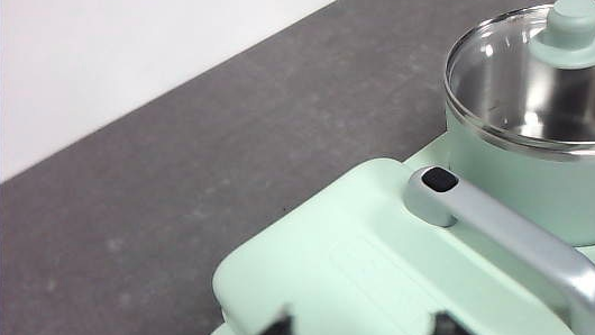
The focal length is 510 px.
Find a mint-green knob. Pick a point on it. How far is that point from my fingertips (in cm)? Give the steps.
Where the fingertips would meet: pixel (368, 329), depth ≈ 12.3 cm
Mint-green knob: pixel (571, 42), depth ≈ 31.0 cm
Ahead = object depth - fingertip depth = 31.0 - 12.3 = 18.7 cm
Right of the fingertips ≈ 12.4 cm
Down from the fingertips ≈ -12.9 cm
Total distance = √(ahead² + right² + down²) = √(18.7² + 12.4² + (-12.9)²) = 25.9 cm
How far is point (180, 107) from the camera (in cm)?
63.5
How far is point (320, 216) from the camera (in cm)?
35.5
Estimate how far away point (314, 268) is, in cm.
32.7
